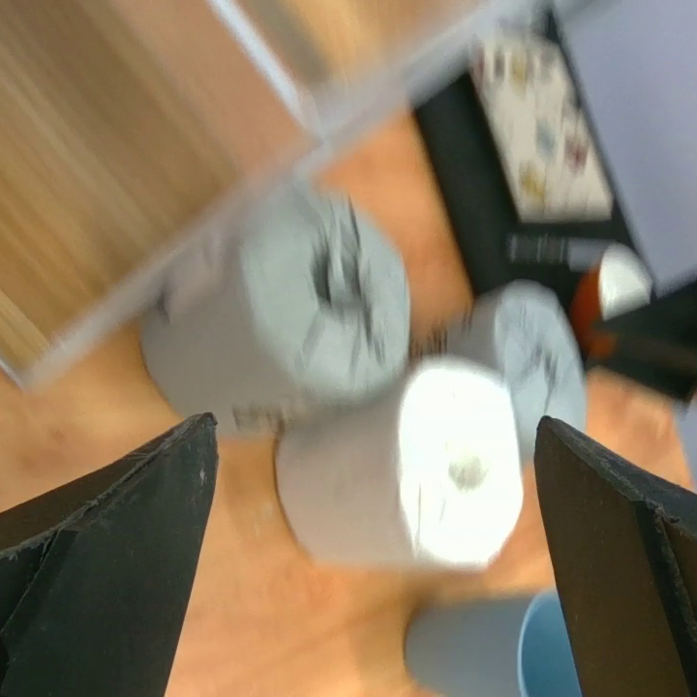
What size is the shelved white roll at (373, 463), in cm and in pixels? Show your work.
Actual span ~ 14.3 cm
Opposite edges: (276, 463), (519, 463)
Span in the image = 519 - 276 = 243 px
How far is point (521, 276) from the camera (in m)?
0.609
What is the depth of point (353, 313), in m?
0.302
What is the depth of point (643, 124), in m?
0.818
